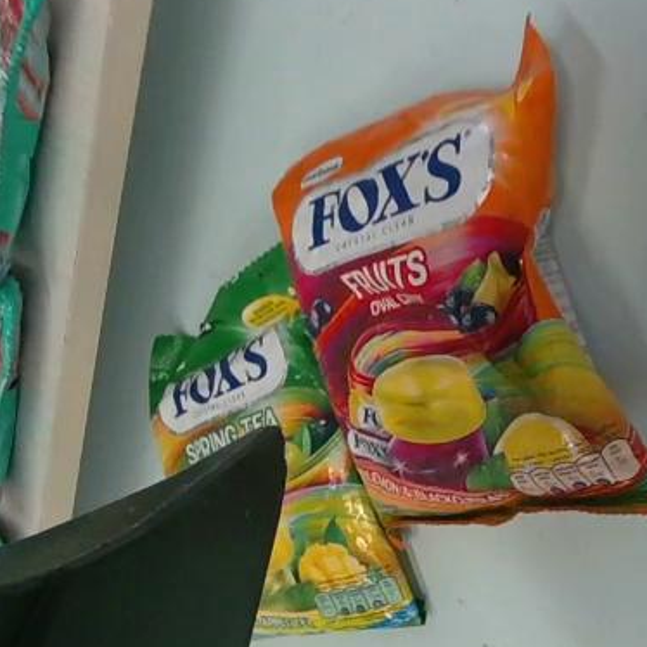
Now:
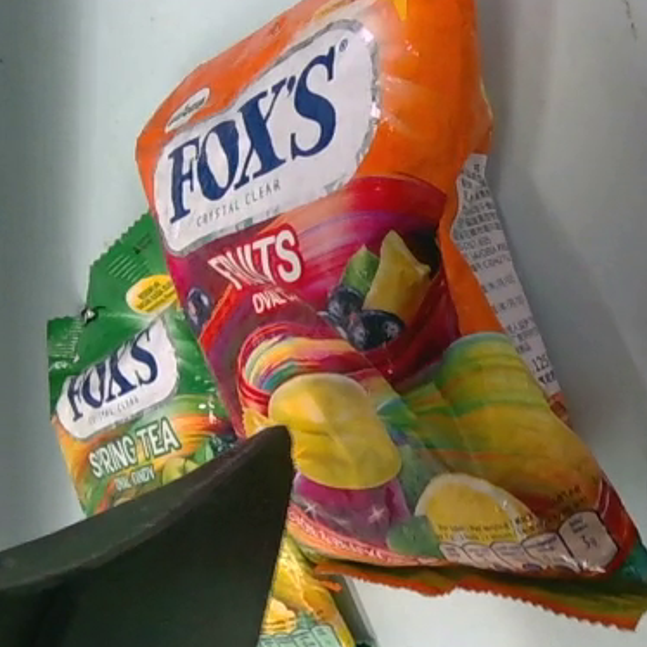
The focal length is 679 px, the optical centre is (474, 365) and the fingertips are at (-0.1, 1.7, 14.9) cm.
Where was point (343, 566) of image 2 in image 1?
[413, 520]
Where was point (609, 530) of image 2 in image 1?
[635, 454]
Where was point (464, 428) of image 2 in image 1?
[536, 385]
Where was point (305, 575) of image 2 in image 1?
[377, 534]
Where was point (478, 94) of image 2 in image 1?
[552, 169]
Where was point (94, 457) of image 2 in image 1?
[191, 447]
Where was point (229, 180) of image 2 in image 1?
[368, 218]
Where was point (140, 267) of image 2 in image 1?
[261, 288]
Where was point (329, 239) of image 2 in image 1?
[451, 256]
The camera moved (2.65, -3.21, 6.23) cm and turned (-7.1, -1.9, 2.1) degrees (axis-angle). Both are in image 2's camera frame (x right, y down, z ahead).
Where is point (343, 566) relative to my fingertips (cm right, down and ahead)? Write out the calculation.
In image 1: (413, 520)
Lens distortion: small
With the camera's turn undone = (413, 520) rotated by (7.1, 1.9, -2.1) degrees = (441, 435)
Shift in y = 435 − 566 = -131 px
Pixels from centre = 435 − 365 = 70 px
Depth = (focal length × move down − pixels from centre × move ahead) ÷ shift = (679 × (-3.21) − 70 × 6.23) ÷ (-131) = (-2179.59 − 436.1) ÷ (-131) = -2615.69 ÷ (-131) = 20.0 cm
Right of the camera = (x − centre x) × depth ÷ focal length = (343 − 474) × 20.0 ÷ 679 = -3.9 cm
Down from the camera = (y − centre y) × depth ÷ focal length = (566 − 365) × 20.0 ÷ 679 = 5.9 cm
From the fingertips = (right, down, depth) − fingertips = (-3.9, 5.9, 20.0) − (-0.1, 1.7, 14.9) = (-3.8, 4.2, 5.1) cm
Between the fingers? no
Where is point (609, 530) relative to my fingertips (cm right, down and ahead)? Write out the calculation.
In image 1: (635, 454)
Lens distortion: small
With the camera's turn undone = (635, 454) rotated by (7.1, 1.9, -2.1) degrees = (659, 363)
Shift in y = 363 − 530 = -167 px
Pixels from centre = 363 − 365 = -2 px
Depth = (focal length × move down − pixels from centre × move ahead) ÷ shift = (679 × (-3.21) − (-2) × 6.23) ÷ (-167) = (-2179.59 − (-12.46)) ÷ (-167) = -2167.13 ÷ (-167) = 13.0 cm
Right of the camera = (x − centre x) × depth ÷ focal length = (609 − 474) × 13.0 ÷ 679 = 2.6 cm
Down from the camera = (y − centre y) × depth ÷ focal length = (530 − 365) × 13.0 ÷ 679 = 3.2 cm
From the fingertips = (right, down, depth) − fingertips = (2.6, 3.2, 13.0) − (-0.1, 1.7, 14.9) = (2.7, 1.5, -1.9) cm
Between the fingers? maybe
